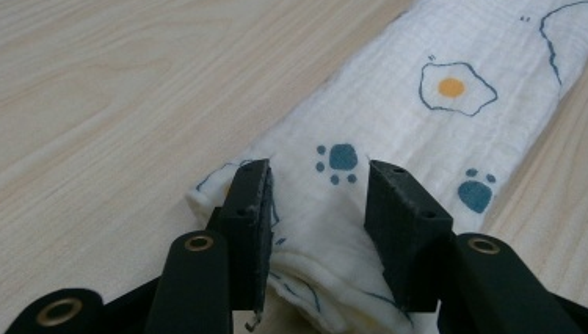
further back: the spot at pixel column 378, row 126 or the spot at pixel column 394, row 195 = The spot at pixel column 378, row 126
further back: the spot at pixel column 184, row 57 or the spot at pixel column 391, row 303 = The spot at pixel column 184, row 57
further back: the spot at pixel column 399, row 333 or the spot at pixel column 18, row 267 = The spot at pixel column 18, row 267
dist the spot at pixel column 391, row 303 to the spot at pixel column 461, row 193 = 50 mm
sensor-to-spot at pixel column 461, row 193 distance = 110 mm
